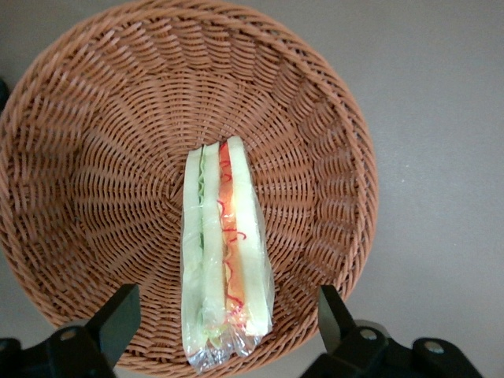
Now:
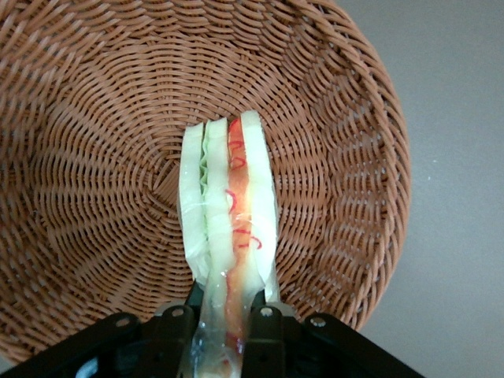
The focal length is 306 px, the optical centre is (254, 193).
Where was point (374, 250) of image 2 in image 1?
[350, 243]
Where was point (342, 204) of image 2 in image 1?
[326, 205]
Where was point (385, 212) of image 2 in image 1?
[357, 212]
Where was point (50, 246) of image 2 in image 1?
[89, 245]
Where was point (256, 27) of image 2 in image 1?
[249, 64]
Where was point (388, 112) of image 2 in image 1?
[357, 133]
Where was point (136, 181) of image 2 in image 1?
[156, 191]
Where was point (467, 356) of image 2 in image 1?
[440, 331]
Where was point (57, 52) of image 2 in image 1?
[91, 90]
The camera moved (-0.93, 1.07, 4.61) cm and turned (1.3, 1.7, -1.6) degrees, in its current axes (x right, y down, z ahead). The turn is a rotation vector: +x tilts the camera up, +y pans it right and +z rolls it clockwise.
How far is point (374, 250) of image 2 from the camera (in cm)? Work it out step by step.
Match in image 1: (350, 243)
Lens distortion: small
Corrected for the turn = (350, 243) rotated by (-1.3, -1.7, 1.6) degrees = (339, 252)
Shift in x = 339 - 374 = -35 px
Pixels from centre = 339 - 254 = 85 px
Depth = (focal length * move right - pixels from centre * move ahead) / shift = (306 * (-0.93) - 85 * 4.61) / (-35) = (-284.58 - 391.85) / (-35) = -676.43 / (-35) = 19.3 cm
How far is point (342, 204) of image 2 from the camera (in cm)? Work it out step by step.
Match in image 1: (326, 205)
Lens distortion: small
Corrected for the turn = (326, 205) rotated by (-1.3, -1.7, 1.6) degrees = (316, 214)
Shift in x = 316 - 342 = -26 px
Pixels from centre = 316 - 254 = 62 px
Depth = (focal length * move right - pixels from centre * move ahead) / shift = (306 * (-0.93) - 62 * 4.61) / (-26) = (-284.58 - 285.82) / (-26) = -570.4 / (-26) = 21.9 cm
